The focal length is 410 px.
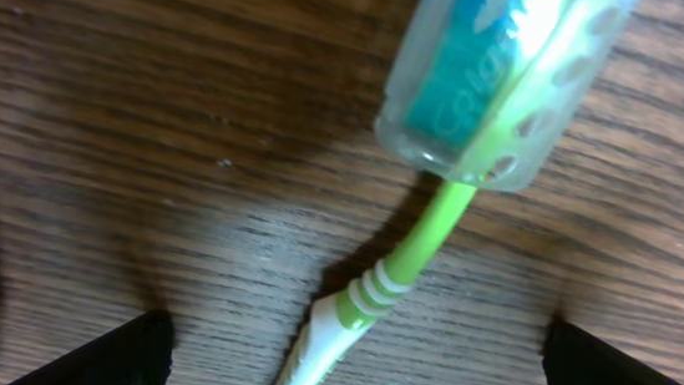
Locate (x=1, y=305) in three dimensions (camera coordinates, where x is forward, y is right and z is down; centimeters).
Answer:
(9.6, -7.9, 2.7)

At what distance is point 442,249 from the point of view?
8.3cm

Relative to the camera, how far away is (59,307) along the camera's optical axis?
96mm

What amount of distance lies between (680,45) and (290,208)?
7.3cm

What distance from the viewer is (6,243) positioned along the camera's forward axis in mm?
88

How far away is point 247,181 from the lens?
7.8cm

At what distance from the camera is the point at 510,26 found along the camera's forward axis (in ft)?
0.165

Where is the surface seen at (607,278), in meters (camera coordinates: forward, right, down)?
(0.085, 0.057, 0.019)

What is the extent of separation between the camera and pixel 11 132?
0.076 m

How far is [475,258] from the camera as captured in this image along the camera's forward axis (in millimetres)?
84

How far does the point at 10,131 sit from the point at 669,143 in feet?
0.396

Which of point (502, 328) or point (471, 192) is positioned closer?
point (471, 192)

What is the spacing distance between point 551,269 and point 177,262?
80mm

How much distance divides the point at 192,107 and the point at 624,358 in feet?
0.296

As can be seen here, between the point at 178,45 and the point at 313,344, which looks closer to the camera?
the point at 178,45

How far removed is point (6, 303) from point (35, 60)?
0.060m

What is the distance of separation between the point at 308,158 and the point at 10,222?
0.064 meters

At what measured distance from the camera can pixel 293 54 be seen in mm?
67

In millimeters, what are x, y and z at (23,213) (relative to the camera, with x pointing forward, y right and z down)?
(84, -65, 4)

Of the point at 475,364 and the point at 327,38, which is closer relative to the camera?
the point at 327,38

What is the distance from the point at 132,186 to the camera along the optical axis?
80mm
